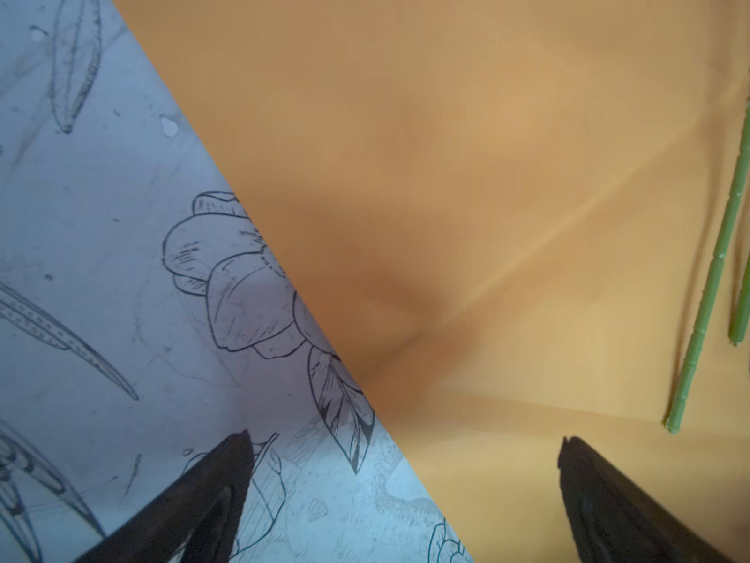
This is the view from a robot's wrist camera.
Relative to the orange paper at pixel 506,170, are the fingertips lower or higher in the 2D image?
Lower.
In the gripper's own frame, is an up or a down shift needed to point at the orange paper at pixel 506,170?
Up.
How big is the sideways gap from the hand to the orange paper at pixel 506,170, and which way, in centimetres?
Right 4.9cm.
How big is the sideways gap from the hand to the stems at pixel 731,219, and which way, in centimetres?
Right 19.0cm.
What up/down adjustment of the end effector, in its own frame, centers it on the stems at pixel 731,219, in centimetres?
Up 3.3cm.
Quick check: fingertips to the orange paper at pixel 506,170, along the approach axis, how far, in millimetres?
86mm.
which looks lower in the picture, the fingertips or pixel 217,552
Pixel 217,552.
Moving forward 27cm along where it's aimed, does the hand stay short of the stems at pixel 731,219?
No.
